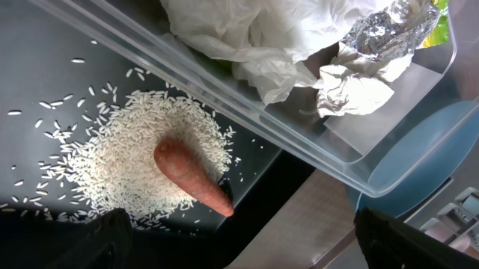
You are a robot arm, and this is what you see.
the carrot located at (193, 175) camera distance = 0.19 m.
